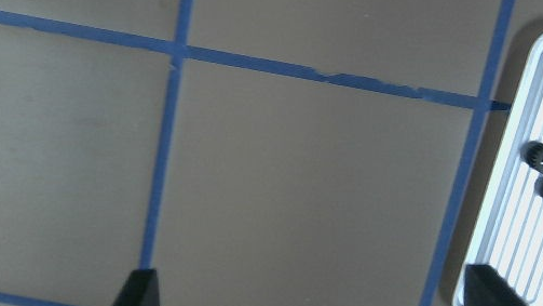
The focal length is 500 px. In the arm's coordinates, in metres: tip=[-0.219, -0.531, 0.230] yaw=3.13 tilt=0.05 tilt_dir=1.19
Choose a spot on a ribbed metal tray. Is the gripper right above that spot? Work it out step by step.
Ribbed metal tray: at (496, 204)
Where the gripper would land: (293, 128)
Gap right in the image: about 0.165 m
Gap up in the image: about -0.066 m
Image right, in the arm's axes = (cos(yaw), sin(yaw)) = (cos(3.13), sin(3.13)) = (-1.000, 0.012)
Image up, in the arm's axes = (-sin(yaw), cos(yaw)) = (-0.012, -1.000)
Move = gap right * image right + gap up * image up = 0.165 * (-1.000, 0.012) + (-0.066) * (-0.012, -1.000) = (-0.164, 0.068) m
New position = tip + move = (-0.219, -0.531) + (-0.164, 0.068) = (-0.383, -0.463) m
Distance to move = sqrt((-0.164)^2 + 0.068^2) = 0.178 m
Lined up (within 0.02 m)? 0.178 >= 0.02, so no
